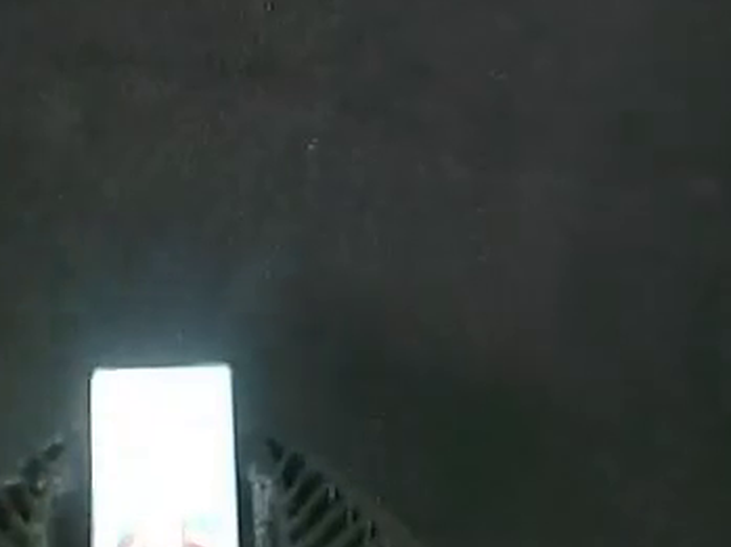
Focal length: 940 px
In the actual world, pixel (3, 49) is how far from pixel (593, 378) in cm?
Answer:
11.5 centimeters
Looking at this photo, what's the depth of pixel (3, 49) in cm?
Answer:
15.6 centimeters
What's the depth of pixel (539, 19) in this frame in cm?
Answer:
17.5 centimeters
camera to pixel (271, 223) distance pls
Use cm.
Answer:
16.1 centimeters
